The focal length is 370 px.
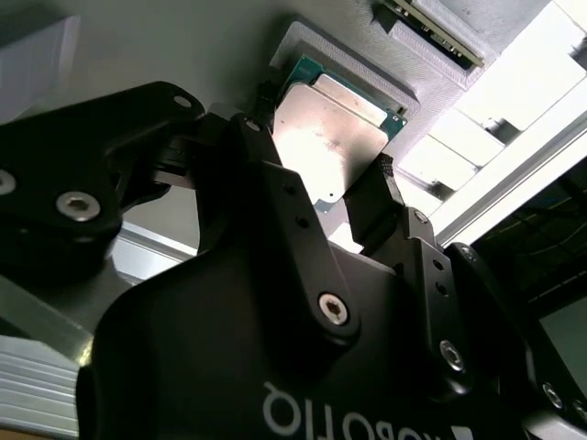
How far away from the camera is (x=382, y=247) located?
0.420 ft

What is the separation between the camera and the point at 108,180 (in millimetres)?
73

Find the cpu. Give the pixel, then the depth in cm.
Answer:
(335,114), 14.1 cm

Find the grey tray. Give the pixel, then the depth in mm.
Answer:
(393, 81), 141 mm

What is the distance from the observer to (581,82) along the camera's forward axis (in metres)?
0.15

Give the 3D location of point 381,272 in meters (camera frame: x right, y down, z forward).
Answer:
(0.024, 0.015, 0.099)

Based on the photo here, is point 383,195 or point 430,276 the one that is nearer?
point 430,276

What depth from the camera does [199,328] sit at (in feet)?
0.21

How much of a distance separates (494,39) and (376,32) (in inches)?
1.73

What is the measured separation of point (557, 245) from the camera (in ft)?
4.00

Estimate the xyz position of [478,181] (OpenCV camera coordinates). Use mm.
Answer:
(94, -19, 183)

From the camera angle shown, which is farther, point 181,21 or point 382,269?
point 181,21

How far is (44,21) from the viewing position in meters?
0.13

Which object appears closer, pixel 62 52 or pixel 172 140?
pixel 172 140

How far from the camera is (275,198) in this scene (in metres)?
0.09

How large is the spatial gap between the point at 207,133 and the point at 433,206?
131 millimetres

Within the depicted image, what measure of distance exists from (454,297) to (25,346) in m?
0.34

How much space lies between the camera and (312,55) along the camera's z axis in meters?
0.13

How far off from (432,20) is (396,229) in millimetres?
68
